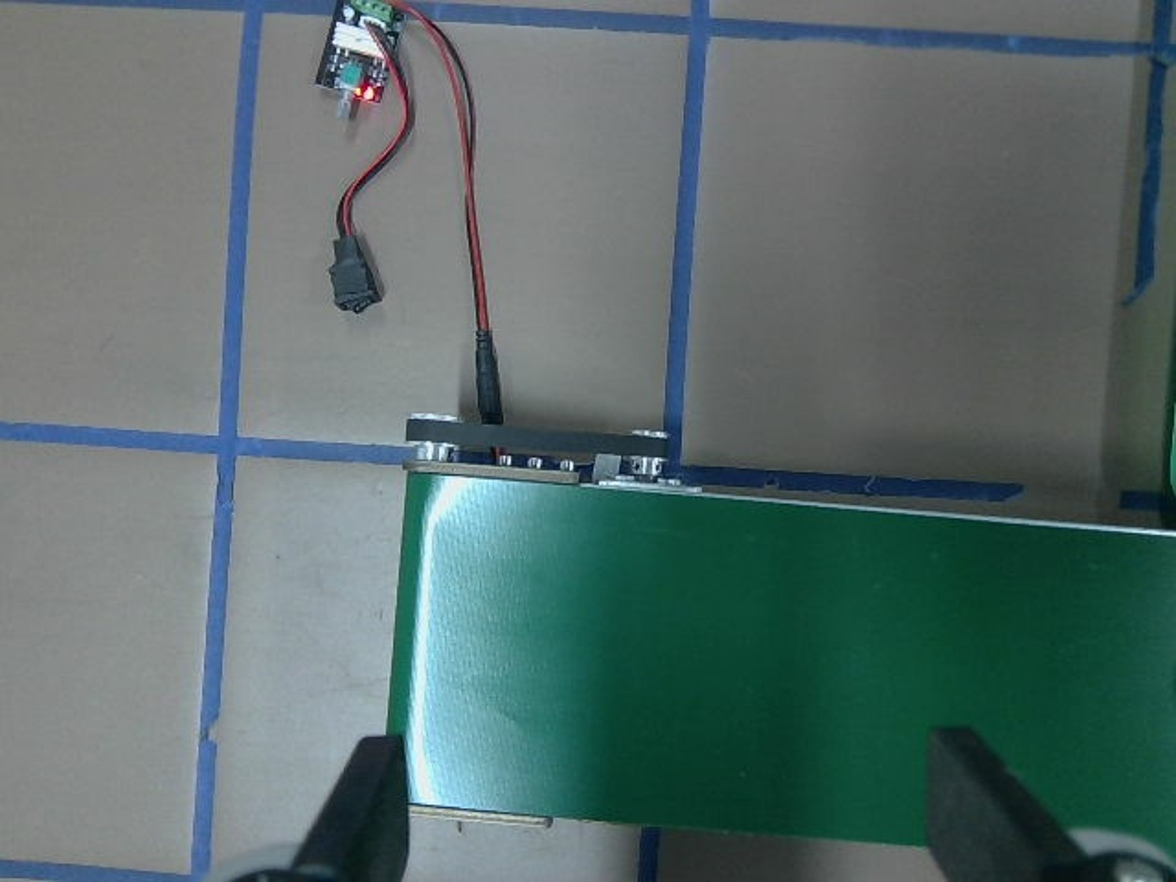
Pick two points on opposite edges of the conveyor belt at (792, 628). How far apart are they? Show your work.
Actual span ≈ 14.6 cm
Edge pixels: (778, 832), (801, 504)
Span in the image = √((801 − 778)² + (832 − 504)²) = 329 px
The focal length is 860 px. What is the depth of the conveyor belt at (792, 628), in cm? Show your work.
Depth = focal length × actual span ÷ span in the image = 860 × 14.6 ÷ 329 = 38.2 cm
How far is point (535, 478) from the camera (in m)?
0.379
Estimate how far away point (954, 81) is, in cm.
44.9
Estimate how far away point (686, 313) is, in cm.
45.8
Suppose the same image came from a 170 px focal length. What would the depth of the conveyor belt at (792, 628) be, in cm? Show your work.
Depth = focal length × actual span ÷ span in the image = 170 × 14.6 ÷ 329 = 7.5 cm
